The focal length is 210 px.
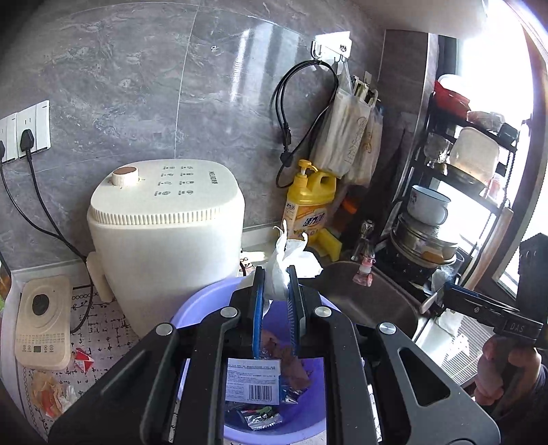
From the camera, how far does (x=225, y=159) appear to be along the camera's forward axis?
1.389ft

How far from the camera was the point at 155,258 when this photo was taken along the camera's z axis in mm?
184

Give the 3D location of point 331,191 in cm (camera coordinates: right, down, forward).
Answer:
(15.4, -7.5, 55.0)

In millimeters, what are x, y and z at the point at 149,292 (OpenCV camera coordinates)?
(-142, 83, 201)

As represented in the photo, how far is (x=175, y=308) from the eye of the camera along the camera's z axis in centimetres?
22.4

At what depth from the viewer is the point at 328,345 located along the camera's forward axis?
0.206 feet

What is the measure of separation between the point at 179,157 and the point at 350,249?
51.5 cm

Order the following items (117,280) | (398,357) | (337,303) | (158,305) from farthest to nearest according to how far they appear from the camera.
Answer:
(337,303)
(158,305)
(117,280)
(398,357)

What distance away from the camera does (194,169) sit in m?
0.288

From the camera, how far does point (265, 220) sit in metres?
0.574

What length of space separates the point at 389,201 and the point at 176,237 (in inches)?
23.75

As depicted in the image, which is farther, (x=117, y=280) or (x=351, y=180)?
(x=351, y=180)

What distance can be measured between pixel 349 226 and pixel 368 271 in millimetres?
222

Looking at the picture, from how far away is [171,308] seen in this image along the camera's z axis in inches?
8.79

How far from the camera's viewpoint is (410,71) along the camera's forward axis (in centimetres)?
43.1

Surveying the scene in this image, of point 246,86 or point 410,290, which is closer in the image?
point 246,86

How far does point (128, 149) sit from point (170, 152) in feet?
0.271

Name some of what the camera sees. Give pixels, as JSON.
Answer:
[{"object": "round purple plastic bucket", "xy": [308, 418]}]
